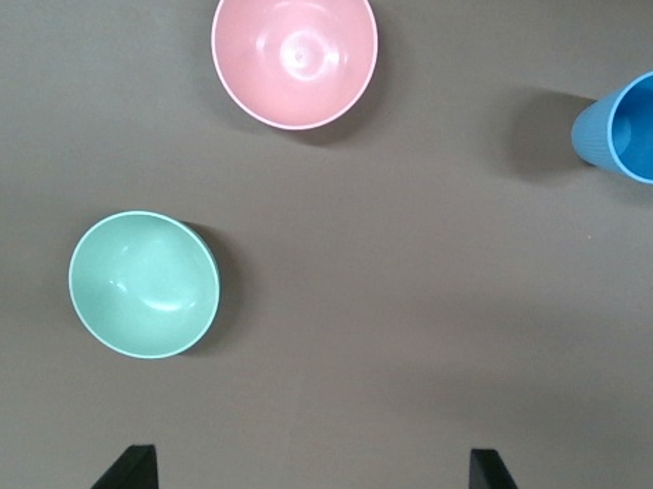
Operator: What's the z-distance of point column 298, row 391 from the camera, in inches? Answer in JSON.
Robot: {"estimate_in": 21.5}
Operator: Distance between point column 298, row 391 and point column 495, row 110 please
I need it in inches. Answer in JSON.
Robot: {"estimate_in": 13.2}
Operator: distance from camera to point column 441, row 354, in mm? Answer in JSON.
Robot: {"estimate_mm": 527}
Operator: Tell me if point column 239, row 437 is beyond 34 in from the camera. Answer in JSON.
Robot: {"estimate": false}
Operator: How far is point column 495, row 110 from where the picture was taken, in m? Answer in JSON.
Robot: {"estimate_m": 0.488}
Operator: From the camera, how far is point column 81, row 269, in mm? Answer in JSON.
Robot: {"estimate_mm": 496}
